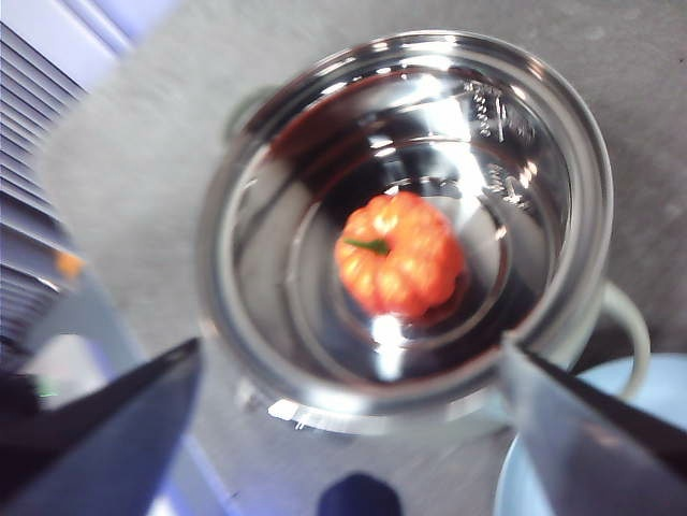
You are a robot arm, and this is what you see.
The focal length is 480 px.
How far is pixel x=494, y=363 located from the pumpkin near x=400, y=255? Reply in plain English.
Looks like 17.3 cm.
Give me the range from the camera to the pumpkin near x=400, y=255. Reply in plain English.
Looks like 28.9 cm.
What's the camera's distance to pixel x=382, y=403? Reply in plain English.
I'd estimate 23.2 cm.
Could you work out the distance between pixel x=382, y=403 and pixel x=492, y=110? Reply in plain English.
19.1 cm
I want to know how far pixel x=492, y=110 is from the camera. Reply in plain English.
Somewhere near 30.4 cm.
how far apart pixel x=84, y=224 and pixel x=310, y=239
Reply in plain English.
About 34.0 cm.
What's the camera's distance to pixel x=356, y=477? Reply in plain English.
35.6 cm.
